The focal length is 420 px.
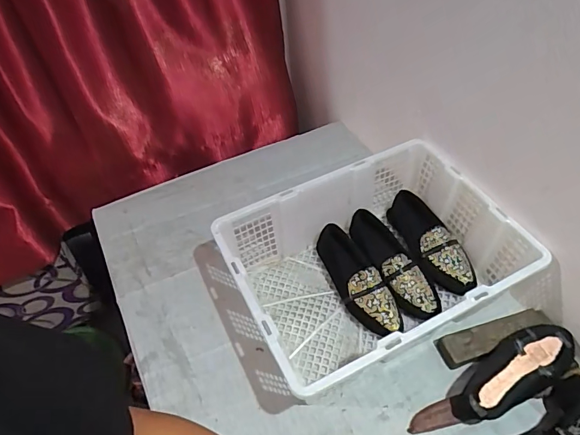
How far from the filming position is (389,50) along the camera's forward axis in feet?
4.54

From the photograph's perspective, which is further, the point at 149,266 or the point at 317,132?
the point at 317,132

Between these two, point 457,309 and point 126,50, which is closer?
point 457,309

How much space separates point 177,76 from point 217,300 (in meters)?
0.56

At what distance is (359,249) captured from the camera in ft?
2.87

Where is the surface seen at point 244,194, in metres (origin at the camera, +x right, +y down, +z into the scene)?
(-0.113, -0.058, 1.048)

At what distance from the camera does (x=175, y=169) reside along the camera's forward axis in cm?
117.1

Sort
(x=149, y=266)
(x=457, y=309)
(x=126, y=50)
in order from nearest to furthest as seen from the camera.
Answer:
(x=457, y=309) < (x=149, y=266) < (x=126, y=50)

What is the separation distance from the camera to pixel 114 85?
40.94 inches

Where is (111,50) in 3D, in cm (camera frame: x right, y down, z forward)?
(-46.1, -43.2, 109.1)

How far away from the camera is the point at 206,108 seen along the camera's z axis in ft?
3.66

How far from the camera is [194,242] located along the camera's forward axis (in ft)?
3.03

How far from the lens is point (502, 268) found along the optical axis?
791 mm

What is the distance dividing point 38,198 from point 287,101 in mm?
687

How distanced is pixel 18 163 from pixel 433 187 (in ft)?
3.12

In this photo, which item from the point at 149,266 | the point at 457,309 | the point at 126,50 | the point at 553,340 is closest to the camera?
the point at 457,309

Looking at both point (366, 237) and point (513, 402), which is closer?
point (513, 402)

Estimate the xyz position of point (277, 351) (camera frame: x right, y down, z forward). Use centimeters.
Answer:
(-1.8, 19.3, 60.8)

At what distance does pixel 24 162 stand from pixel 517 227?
1078 mm

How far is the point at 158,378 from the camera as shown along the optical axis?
74.5 centimetres

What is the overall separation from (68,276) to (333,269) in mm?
828

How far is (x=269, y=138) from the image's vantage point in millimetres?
1305

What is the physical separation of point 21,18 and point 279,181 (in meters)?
0.66
